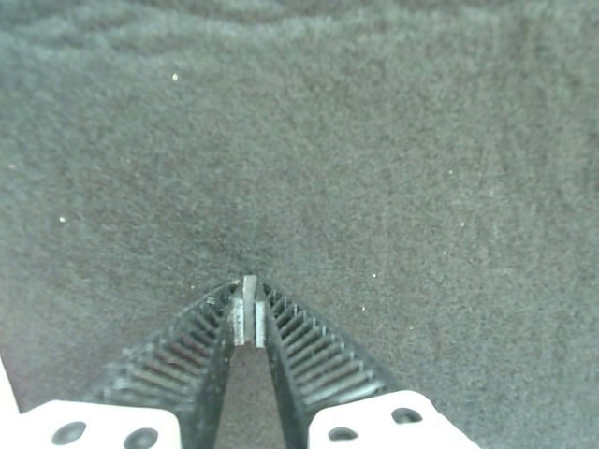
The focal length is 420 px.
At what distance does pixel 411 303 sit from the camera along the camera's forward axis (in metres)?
0.163

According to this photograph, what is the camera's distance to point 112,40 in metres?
0.132

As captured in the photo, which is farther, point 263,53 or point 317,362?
point 263,53

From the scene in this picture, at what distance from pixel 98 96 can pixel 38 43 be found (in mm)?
23

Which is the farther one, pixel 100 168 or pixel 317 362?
pixel 100 168

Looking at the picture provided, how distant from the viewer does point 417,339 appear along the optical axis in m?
0.167

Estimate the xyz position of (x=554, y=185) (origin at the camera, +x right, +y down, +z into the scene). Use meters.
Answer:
(0.099, -0.012, 0.159)

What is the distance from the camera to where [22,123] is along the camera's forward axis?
13.6cm

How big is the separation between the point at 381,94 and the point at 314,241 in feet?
0.185

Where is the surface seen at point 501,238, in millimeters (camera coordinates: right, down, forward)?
(79, 8, 159)

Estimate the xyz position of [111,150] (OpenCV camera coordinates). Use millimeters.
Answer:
(-58, -22, 140)

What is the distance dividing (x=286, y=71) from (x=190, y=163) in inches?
1.73

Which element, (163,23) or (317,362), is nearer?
(317,362)

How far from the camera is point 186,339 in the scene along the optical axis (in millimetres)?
97

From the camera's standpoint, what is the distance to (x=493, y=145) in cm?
15.2

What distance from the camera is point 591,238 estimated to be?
0.162 m

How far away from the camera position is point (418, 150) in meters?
0.149

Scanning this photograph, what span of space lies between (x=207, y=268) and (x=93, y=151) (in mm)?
55

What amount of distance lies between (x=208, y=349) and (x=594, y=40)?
163 millimetres

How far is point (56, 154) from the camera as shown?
0.139 m

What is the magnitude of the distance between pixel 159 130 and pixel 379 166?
76 mm
